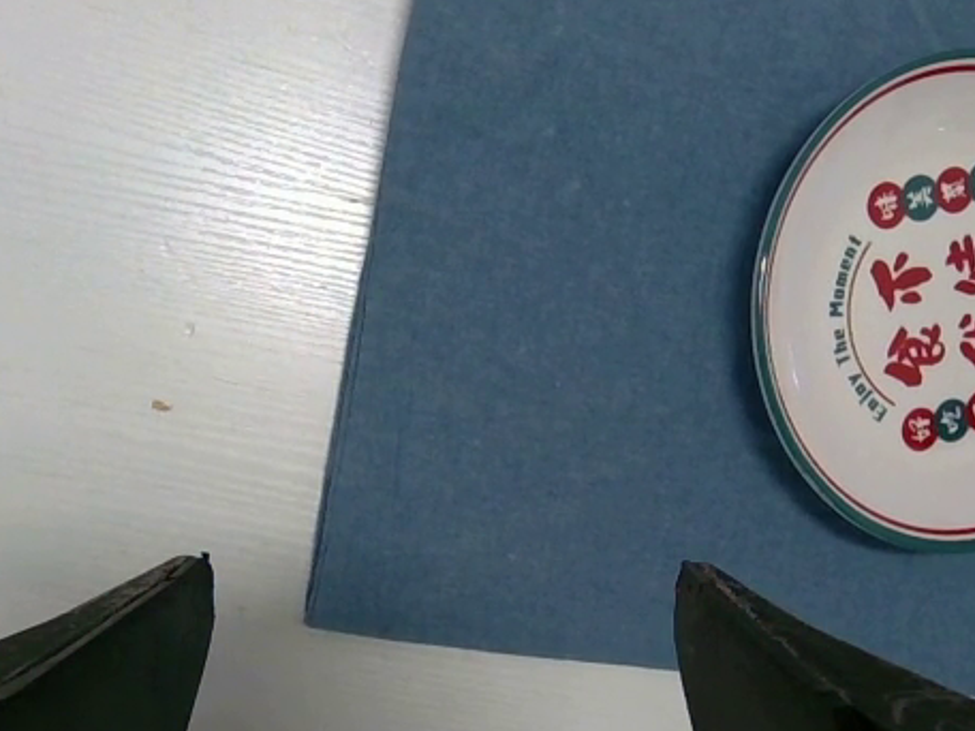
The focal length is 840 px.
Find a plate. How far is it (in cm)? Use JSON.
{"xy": [958, 296], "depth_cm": 35.3}
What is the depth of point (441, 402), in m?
0.315
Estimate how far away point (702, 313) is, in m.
0.332
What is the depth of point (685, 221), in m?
0.326
